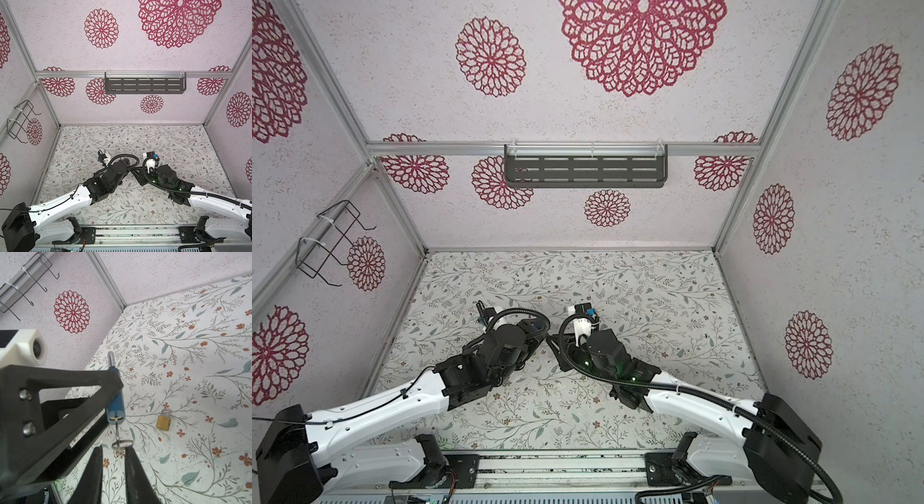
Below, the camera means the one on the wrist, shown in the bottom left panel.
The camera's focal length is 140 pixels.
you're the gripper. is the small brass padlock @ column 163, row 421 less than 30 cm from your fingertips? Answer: yes
